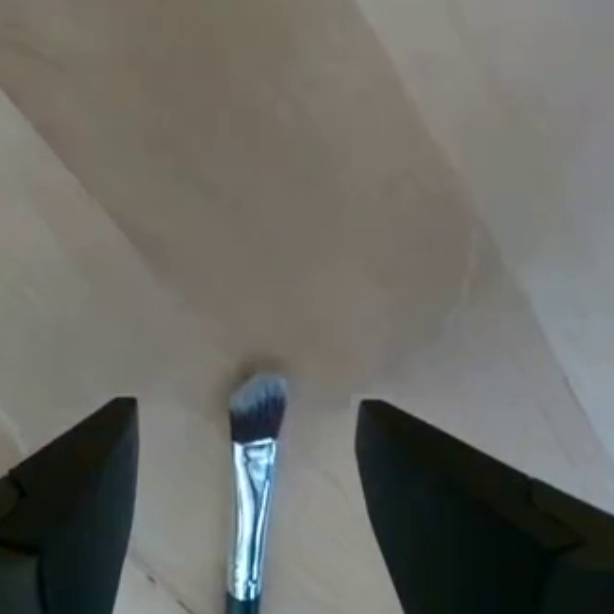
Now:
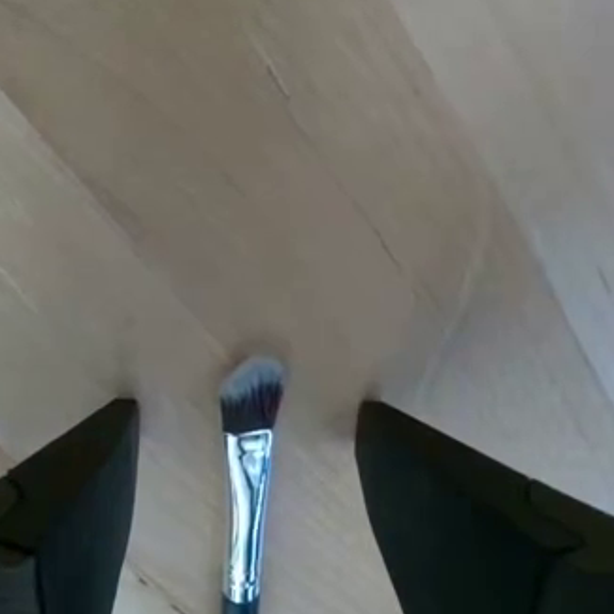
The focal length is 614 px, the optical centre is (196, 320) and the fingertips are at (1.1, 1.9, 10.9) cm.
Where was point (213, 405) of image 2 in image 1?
[222, 415]
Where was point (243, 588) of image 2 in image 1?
[246, 586]
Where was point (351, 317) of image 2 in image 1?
[348, 336]
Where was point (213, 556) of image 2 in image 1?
[217, 553]
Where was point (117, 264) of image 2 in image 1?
[136, 286]
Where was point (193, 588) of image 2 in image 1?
[198, 585]
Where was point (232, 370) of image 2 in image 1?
[241, 384]
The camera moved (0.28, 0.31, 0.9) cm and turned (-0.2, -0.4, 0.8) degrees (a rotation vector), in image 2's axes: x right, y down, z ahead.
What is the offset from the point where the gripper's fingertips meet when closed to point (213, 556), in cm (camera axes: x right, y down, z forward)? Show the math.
In image 1: (217, 553)
Lens distortion: small
Corrected for the turn = (217, 553) rotated by (0.2, 0.4, -0.8) degrees = (224, 550)
Disparity in x = 224 - 213 = 11 px
Pixels from centre = 224 - 196 = 28 px
Depth = (focal length * move right - pixels from centre * move ahead) / disparity = (614 * 0.28 - 28 * 0.9) / 11 = (171.92 - 25.2) / 11 = 146.72 / 11 = 13.3 cm
Right of the camera = (x - centre x) * depth / focal length = (213 - 196) * 13.3 / 614 = 0.4 cm
Down from the camera = (y - centre y) * depth / focal length = (556 - 320) * 13.3 / 614 = 5.1 cm
Offset = (right, down, depth) - fingertips = (0.4, 5.1, 13.3) - (1.1, 1.9, 10.9) = (-0.7, 3.2, 2.4) cm
Between the fingers? no
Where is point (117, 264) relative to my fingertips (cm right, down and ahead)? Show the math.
In image 1: (136, 286)
Lens distortion: small
Corrected for the turn = (136, 286) rotated by (0.2, 0.4, -0.8) degrees = (140, 285)
Disparity in x = 140 - 117 = 23 px
Pixels from centre = 140 - 196 = -56 px
Depth = (focal length * move right - pixels from centre * move ahead) / disparity = (614 * 0.28 - (-56) * 0.9) / 23 = (171.92 - (-50.4)) / 23 = 222.32 / 23 = 9.7 cm
Right of the camera = (x - centre x) * depth / focal length = (117 - 196) * 9.7 / 614 = -1.2 cm
Down from the camera = (y - centre y) * depth / focal length = (264 - 320) * 9.7 / 614 = -0.9 cm
Offset = (right, down, depth) - fingertips = (-1.2, -0.9, 9.7) - (1.1, 1.9, 10.9) = (-2.3, -2.8, -1.2) cm
Between the fingers? no
